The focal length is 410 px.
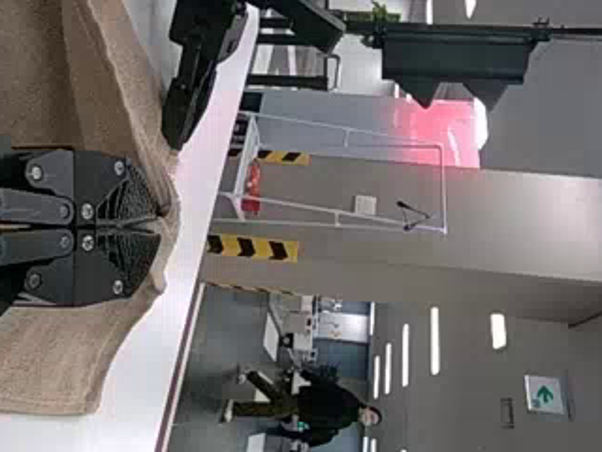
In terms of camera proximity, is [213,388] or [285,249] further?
[213,388]

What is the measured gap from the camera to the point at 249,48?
0.81m

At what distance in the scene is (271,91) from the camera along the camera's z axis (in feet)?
9.59

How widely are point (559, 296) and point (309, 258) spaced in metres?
1.49

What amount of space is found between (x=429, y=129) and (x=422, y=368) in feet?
17.90

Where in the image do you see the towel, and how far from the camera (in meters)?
[32,355], 0.282 meters

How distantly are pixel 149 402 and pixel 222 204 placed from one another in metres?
1.99

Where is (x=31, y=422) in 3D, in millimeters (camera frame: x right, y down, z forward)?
(-200, 146, 298)

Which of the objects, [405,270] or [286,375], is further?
[286,375]

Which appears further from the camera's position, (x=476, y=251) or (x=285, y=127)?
(x=285, y=127)

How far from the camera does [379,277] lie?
8.132 feet

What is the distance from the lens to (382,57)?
210.6 cm

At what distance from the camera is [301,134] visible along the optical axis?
2.71 meters

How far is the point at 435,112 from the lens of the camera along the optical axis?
9.058 ft

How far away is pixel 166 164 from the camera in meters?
0.47

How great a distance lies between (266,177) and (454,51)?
4.089ft

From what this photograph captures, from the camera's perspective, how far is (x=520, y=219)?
7.627 ft

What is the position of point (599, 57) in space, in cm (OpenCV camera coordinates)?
(205.0, -115.9, 280.6)
